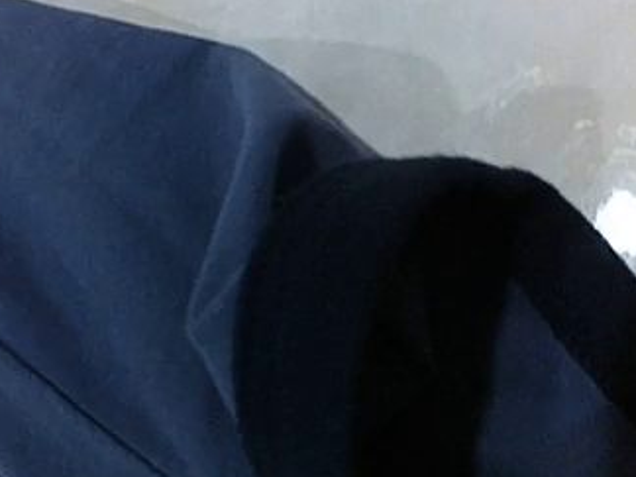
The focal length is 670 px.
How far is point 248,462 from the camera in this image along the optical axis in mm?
110

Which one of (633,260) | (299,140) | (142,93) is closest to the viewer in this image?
(633,260)

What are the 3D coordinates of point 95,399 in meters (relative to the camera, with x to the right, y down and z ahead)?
(-0.049, 0.035, 0.139)

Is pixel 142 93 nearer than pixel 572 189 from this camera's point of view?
No

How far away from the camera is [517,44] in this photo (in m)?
0.107

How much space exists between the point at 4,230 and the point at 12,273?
0.013m

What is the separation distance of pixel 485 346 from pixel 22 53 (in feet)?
0.480

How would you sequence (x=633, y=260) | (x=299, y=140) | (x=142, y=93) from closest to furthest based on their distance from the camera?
(x=633, y=260) < (x=299, y=140) < (x=142, y=93)

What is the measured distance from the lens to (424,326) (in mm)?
102

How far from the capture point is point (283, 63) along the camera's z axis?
13.1 centimetres

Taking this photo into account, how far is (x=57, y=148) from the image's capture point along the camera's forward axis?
6.22 inches

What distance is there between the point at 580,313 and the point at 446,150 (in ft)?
0.117

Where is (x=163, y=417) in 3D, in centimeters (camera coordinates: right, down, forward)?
(-3.1, 3.5, 12.8)

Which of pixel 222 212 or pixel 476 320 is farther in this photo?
pixel 222 212

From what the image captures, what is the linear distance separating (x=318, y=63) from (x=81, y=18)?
7.4 cm

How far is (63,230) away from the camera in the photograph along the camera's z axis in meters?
0.152

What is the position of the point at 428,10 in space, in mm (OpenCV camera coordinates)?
(20, -41, 116)

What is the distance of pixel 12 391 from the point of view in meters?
0.152

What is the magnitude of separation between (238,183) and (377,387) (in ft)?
0.149

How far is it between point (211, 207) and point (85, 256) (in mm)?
37

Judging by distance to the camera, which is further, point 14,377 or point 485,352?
point 14,377

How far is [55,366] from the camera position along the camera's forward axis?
0.146m

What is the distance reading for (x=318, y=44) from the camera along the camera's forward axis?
0.127 metres
